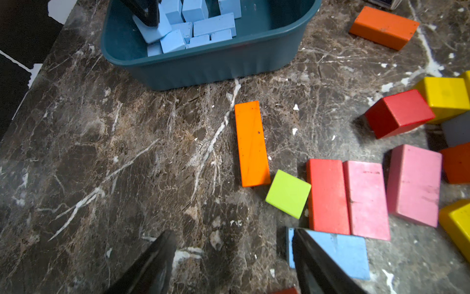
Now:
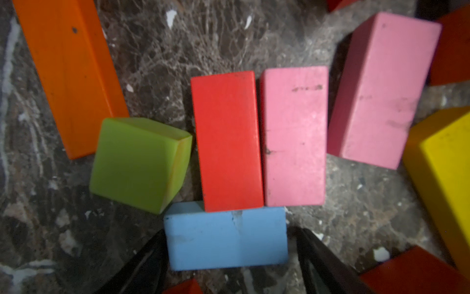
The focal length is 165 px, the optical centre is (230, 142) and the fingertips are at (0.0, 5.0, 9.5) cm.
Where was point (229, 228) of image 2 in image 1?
[329, 244]
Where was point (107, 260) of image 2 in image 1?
[236, 258]
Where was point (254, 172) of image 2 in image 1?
[343, 211]
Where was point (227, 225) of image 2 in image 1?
[327, 241]
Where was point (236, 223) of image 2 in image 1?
[333, 242]
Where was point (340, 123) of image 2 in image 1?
[393, 193]
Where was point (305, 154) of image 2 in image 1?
[374, 207]
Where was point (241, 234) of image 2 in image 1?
[337, 250]
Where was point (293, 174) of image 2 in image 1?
[368, 217]
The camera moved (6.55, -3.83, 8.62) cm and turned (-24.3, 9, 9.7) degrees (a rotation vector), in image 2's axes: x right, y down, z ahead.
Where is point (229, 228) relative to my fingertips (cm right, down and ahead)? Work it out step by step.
Same point in image 1: (329, 244)
Lens distortion: small
Corrected for the turn = (329, 244) rotated by (24.3, -9, -9.7) degrees = (294, 148)
Shift in y = 148 - 228 = -80 px
Pixels from centre = 148 - 142 = 6 px
Depth = (focal length × move down - pixels from centre × move ahead) / shift = (165 × (-3.83) - 6 × 8.62) / (-80) = (-631.95 - 51.72) / (-80) = -683.67 / (-80) = 8.5 cm
Right of the camera ≈ -0.1 cm
Down from the camera ≈ 4.2 cm
Offset = (right, down, depth) - fingertips = (-0.1, 4.2, 8.5) - (0.0, 5.0, 9.5) = (-0.1, -0.8, -1.0) cm
Between the fingers? maybe
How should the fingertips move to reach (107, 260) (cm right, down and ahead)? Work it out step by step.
Same point in image 1: (236, 258)
Lens distortion: small
Corrected for the turn = (236, 258) rotated by (24.3, -9, -9.7) degrees = (222, 174)
Shift in x = 222 - 107 = 115 px
Pixels from centre = 222 - 230 = -8 px
Depth = (focal length × move right - pixels from centre × move ahead) / shift = (165 × 6.55 - (-8) × 8.62) / 115 = (1080.75 - (-68.96)) / 115 = 1149.71 / 115 = 10.0 cm
Right of the camera ≈ -7.5 cm
Down from the camera ≈ 6.7 cm
Offset = (right, down, depth) - fingertips = (-7.5, 6.7, 10.0) - (0.0, 5.0, 9.5) = (-7.5, 1.7, 0.5) cm
Between the fingers? no
